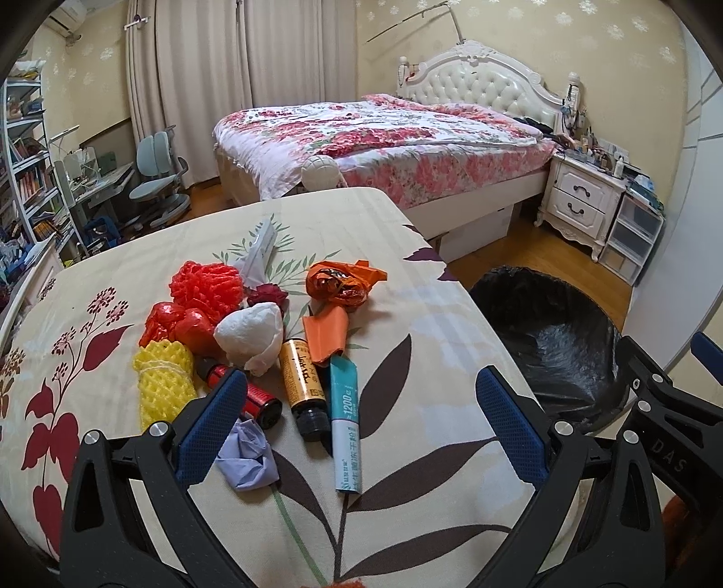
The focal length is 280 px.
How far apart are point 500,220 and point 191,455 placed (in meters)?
1.631

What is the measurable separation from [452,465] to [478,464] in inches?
0.71

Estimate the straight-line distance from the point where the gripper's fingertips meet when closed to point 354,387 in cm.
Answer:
5.8

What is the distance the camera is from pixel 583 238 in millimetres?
1375

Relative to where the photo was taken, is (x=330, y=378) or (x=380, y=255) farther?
(x=380, y=255)

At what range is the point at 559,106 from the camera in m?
1.300

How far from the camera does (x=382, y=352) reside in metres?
0.209

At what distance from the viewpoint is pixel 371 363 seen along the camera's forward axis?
0.201m

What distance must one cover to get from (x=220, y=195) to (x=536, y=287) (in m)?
2.564

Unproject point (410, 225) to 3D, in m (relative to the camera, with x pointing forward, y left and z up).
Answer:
(0.359, -0.064, 0.088)

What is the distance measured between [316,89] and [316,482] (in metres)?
3.325

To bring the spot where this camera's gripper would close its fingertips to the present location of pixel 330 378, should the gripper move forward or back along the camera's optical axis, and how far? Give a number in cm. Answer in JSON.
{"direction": "forward", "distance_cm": 4.5}

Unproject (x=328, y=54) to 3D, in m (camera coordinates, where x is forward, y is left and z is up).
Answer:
(2.235, 0.379, 2.632)

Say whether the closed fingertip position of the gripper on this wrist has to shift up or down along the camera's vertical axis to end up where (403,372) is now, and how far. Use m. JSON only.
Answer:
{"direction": "down", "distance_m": 0.024}

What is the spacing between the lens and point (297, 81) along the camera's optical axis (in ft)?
7.464

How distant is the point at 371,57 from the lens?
2.475m

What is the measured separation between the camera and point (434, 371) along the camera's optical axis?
196 millimetres

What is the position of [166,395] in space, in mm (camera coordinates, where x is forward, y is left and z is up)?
(129, 118, -62)

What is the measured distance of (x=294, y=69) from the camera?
2.173m

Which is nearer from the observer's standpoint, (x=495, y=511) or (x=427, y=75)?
(x=495, y=511)

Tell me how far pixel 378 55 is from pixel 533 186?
2.530m

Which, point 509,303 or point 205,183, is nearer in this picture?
point 509,303

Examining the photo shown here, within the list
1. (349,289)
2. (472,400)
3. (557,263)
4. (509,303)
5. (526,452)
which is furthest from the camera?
(557,263)

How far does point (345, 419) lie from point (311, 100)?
10.659 ft

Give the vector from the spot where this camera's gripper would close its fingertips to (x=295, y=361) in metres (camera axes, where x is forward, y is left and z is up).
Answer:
(0.045, 0.043, -0.010)

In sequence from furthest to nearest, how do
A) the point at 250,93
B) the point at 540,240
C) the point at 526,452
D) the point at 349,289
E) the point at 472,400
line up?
the point at 250,93
the point at 540,240
the point at 349,289
the point at 472,400
the point at 526,452

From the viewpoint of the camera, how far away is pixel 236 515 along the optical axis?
11.3cm
